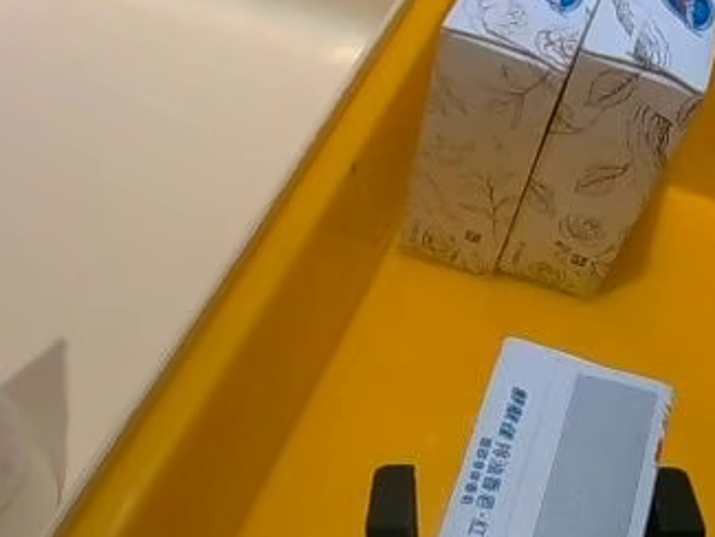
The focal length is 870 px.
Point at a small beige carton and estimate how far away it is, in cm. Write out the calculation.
Position in the image: (639, 80)
Opposite edges: (561, 96), (678, 142)
Apparent size = sqrt((678 - 561)**2 + (142 - 96)**2) = 126 px
Physical size ~ 3.4 cm
Distance from the camera = focal length * physical size / apparent size = 870 * 3.4 / 126 = 23.5 cm
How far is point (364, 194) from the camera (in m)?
0.257
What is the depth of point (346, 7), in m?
0.364
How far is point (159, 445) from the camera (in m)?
0.188
